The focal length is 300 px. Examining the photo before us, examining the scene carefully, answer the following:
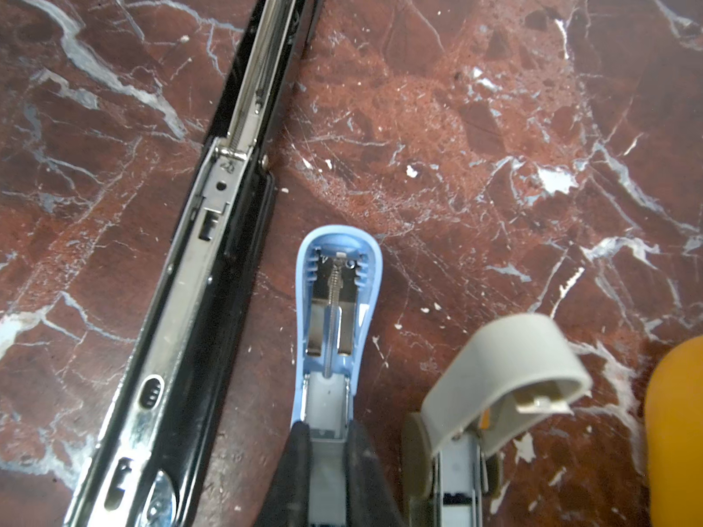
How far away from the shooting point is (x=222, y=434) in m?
0.115

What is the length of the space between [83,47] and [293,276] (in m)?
0.158

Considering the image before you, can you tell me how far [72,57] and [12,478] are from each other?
18.1cm

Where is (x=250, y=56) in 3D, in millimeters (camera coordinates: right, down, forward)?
(-45, -85, 127)

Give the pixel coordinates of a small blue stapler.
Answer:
(337, 292)

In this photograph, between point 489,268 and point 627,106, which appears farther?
point 627,106

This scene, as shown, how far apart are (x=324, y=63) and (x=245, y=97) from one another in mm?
61

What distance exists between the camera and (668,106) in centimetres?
19.2

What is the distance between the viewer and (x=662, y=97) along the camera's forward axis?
19.3cm

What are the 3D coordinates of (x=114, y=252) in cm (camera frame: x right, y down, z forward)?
(-10.6, -0.4, 12.3)

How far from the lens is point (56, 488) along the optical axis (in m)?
0.101

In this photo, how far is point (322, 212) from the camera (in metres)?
0.143

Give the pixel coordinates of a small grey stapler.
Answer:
[502,365]

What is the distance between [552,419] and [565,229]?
0.086m

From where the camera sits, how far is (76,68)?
139 millimetres

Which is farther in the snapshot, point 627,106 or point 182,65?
point 627,106

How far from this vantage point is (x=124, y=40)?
0.481ft

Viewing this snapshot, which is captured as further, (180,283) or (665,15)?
(665,15)

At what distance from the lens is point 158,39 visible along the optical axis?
15.0cm
